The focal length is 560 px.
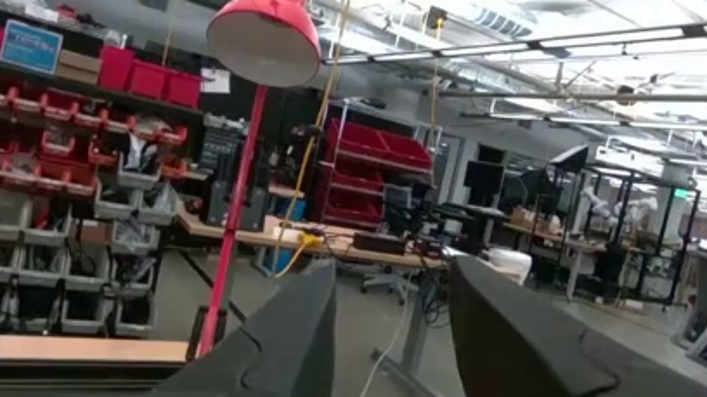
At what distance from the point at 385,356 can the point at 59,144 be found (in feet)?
6.775

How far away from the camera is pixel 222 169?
7.615 ft

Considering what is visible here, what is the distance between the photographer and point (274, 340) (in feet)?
0.232

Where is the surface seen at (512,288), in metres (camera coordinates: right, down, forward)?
(0.025, 0.014, 0.090)

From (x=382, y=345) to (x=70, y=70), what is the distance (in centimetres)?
246.1

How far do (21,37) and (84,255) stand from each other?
2.663 ft

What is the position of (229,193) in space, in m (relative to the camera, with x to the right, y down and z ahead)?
(-0.506, -0.022, 2.264)

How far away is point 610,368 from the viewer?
6.5 cm

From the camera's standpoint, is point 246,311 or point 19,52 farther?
point 246,311

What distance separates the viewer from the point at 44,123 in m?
1.968

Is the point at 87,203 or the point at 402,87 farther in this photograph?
the point at 402,87

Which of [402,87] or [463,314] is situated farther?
[402,87]

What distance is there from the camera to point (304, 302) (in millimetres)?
84

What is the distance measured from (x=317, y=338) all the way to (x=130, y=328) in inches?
90.99

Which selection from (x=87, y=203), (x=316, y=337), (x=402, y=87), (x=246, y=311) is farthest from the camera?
(x=402, y=87)

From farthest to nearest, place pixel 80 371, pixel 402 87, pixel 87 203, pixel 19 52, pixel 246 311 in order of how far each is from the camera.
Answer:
pixel 402 87 → pixel 246 311 → pixel 87 203 → pixel 19 52 → pixel 80 371

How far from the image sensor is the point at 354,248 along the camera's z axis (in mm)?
2548

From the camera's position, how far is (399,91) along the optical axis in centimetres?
562.6

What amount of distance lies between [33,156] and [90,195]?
0.788ft

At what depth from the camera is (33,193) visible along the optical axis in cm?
197.8

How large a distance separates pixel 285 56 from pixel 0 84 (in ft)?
5.689

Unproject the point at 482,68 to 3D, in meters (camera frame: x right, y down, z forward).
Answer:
(1.274, -1.290, 5.558)

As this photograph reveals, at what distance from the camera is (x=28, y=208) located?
76.67 inches
